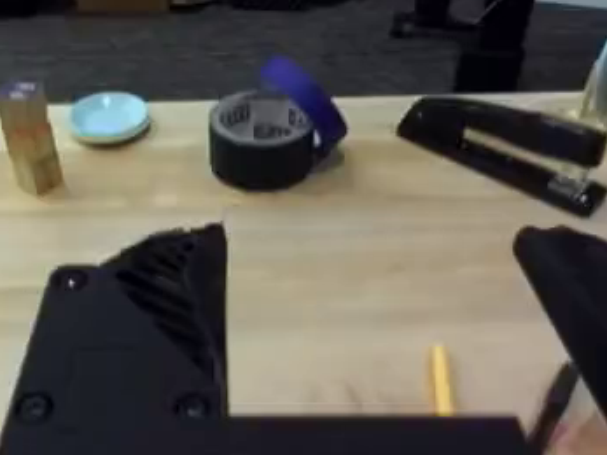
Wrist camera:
**Question:** What is the maximum extent of the black stapler at x=483, y=133?
**Answer:** ~6 in

**Question:** Quick one: depth of the black stapler at x=483, y=133?
**Answer:** ~22 in

